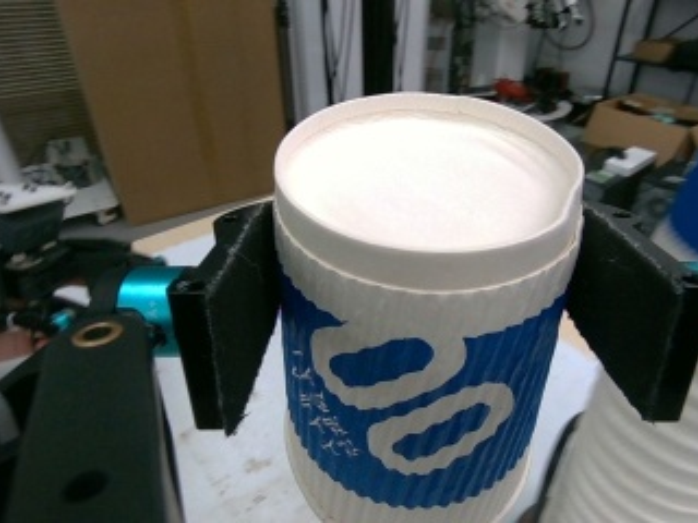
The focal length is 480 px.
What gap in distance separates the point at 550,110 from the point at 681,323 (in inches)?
127.74

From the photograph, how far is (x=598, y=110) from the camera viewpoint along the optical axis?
8.103 feet

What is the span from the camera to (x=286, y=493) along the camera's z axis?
0.381m

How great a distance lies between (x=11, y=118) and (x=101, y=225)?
60.7 cm

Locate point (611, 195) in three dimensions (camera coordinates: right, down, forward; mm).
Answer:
(885, -224, 1529)

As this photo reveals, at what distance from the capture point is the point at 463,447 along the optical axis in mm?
90

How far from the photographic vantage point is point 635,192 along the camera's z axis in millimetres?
1608

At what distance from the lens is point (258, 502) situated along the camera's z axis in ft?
1.237

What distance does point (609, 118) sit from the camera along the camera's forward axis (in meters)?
2.427

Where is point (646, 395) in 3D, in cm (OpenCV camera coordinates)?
(5.1, 2.3, 7.7)

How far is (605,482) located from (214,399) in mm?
226

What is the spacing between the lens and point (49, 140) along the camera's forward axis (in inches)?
85.53

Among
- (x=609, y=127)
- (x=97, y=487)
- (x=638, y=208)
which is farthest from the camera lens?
(x=609, y=127)

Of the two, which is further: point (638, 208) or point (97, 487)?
point (638, 208)

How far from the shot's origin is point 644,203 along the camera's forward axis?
5.194 feet

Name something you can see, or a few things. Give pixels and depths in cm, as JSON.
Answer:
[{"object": "blue-and-white paper cup", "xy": [424, 327], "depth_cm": 7.6}]

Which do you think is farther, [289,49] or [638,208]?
[289,49]

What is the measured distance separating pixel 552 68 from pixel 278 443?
11.469 ft
